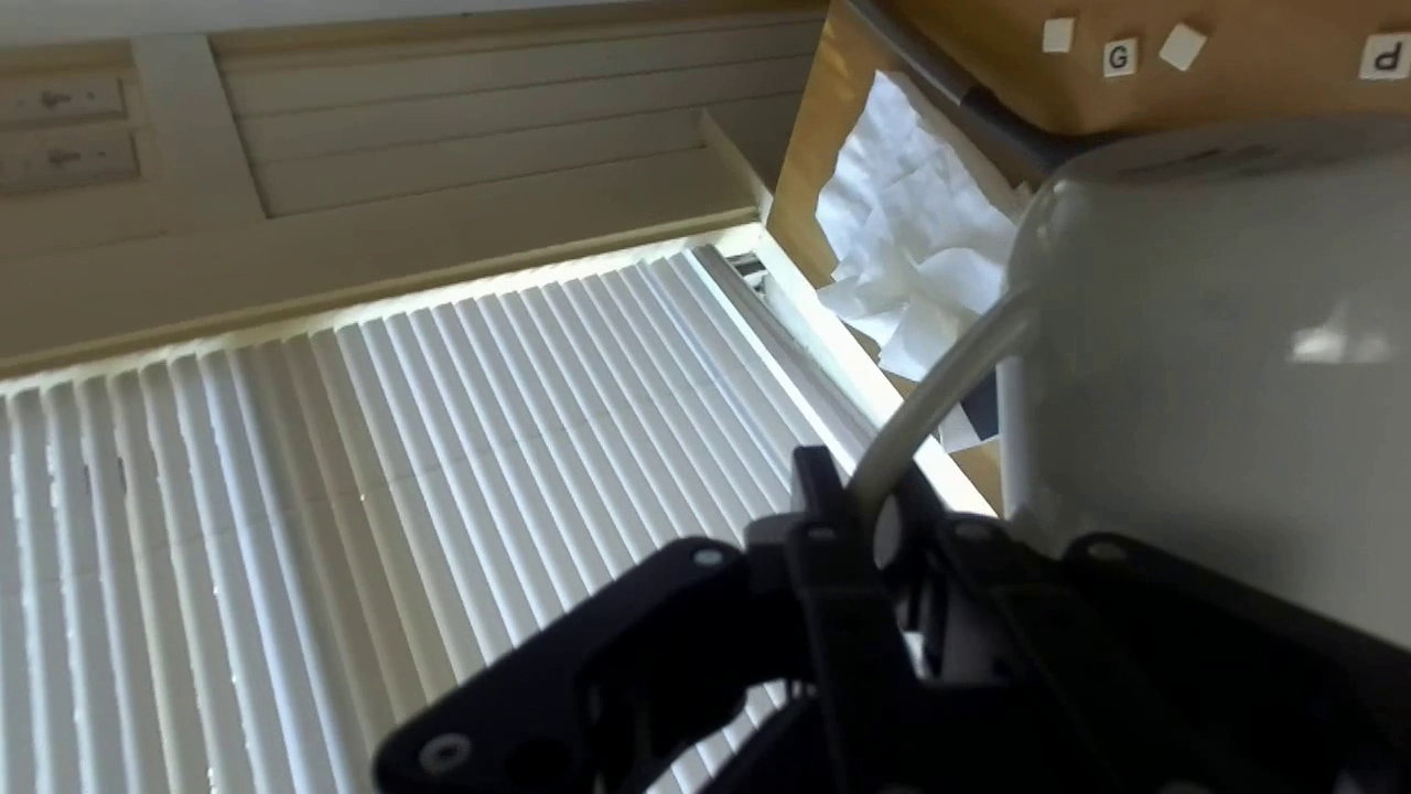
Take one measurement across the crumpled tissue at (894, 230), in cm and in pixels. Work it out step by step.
Actual span ≈ 17.5 cm
Edges: (824, 305), (975, 146)
Span in the image = √((975 − 824)² + (305 − 146)²) = 219 px
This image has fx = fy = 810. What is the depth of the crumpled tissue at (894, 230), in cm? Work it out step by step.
Depth = focal length × actual span / span in the image = 810 × 17.5 / 219 = 64.7 cm
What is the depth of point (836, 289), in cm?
66.2
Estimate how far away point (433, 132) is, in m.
0.914
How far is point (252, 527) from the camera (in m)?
0.606
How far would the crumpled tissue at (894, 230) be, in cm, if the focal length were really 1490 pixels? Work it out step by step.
Depth = focal length × actual span / span in the image = 1490 × 17.5 / 219 = 119.1 cm
